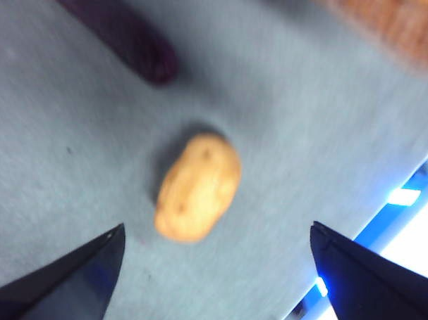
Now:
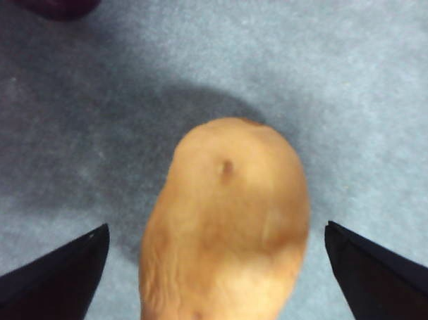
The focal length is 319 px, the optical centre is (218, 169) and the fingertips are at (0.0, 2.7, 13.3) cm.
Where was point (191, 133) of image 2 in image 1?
[195, 139]
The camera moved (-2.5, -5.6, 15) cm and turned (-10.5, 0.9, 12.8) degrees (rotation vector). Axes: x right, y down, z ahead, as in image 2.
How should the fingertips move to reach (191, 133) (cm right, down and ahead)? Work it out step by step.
Same point in image 1: (195, 139)
Lens distortion: small
Corrected for the turn = (195, 139) rotated by (10.5, -0.9, -12.8) degrees = (176, 85)
Parallax in y = 85 - 133 = -48 px
Pixels from centre = 85 - 169 = -84 px
Depth = (focal length * move down - pixels from centre * move ahead) / parallax = (319 * (-5.6) - (-84) * 15) / (-48) = (-1786.4 - (-1260)) / (-48) = -526.4 / (-48) = 11.0 cm
Right of the camera = (x - centre x) * depth / focal length = (191 - 218) * 11.0 / 319 = -0.9 cm
Down from the camera = (y - centre y) * depth / focal length = (133 - 169) * 11.0 / 319 = -1.2 cm
Offset = (right, down, depth) - fingertips = (-0.9, -1.2, 11.0) - (0.0, 2.7, 13.3) = (-0.9, -3.9, -2.3) cm
Would closing now pinch that exact spot? no
